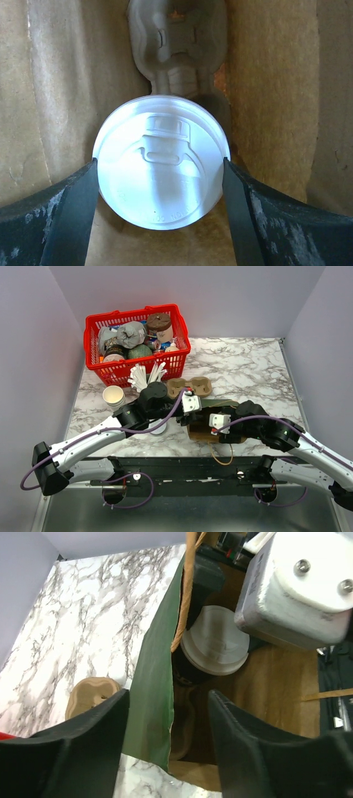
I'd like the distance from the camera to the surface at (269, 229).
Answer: The surface at (269, 229) sits about 7.1 cm away.
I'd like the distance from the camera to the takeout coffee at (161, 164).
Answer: The takeout coffee at (161, 164) sits about 14.5 cm away.
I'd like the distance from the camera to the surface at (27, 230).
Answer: The surface at (27, 230) sits about 6.6 cm away.
